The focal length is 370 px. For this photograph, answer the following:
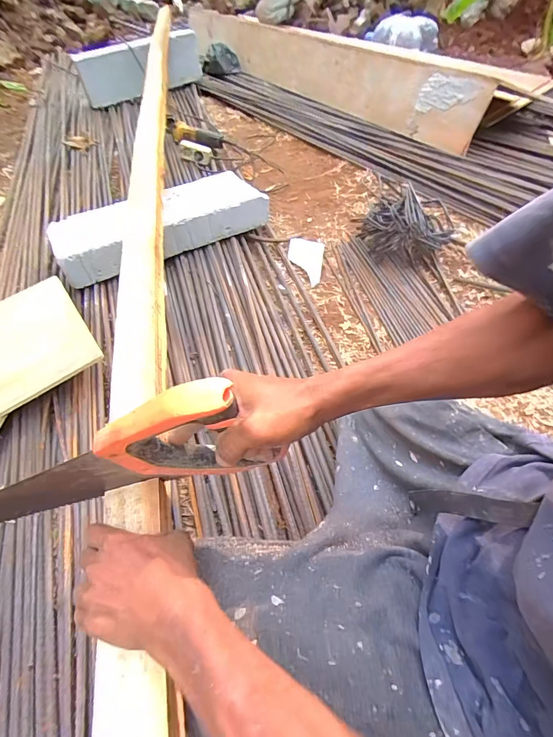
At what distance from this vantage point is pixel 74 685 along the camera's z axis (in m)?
0.501

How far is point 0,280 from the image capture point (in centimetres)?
101.6

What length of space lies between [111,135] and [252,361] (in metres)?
1.208

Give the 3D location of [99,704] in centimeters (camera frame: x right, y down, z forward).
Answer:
(-13.3, 25.3, 28.0)

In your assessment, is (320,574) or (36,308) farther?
(36,308)

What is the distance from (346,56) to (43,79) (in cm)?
133.3

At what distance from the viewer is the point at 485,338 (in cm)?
29.4

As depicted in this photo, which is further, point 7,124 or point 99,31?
point 99,31

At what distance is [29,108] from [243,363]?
1.535m

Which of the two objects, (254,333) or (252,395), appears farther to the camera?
(254,333)

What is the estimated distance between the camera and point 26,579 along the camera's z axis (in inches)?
22.76

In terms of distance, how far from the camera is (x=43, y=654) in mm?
521

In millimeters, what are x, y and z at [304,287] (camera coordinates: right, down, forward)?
(76, -217, 1001)

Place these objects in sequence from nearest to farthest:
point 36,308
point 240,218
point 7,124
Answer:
1. point 36,308
2. point 240,218
3. point 7,124

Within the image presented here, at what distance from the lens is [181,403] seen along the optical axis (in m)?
0.270

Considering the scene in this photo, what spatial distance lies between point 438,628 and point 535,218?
12.86 inches

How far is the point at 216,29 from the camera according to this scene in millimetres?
1903

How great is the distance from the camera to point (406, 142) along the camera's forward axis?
1.351 m

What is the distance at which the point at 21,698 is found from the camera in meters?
0.493

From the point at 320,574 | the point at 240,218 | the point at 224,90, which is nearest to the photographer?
the point at 320,574

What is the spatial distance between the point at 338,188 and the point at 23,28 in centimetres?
183.1

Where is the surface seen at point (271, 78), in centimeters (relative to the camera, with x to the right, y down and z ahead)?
(-2.1, -127.8, 165.6)

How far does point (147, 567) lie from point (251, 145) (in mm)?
1611
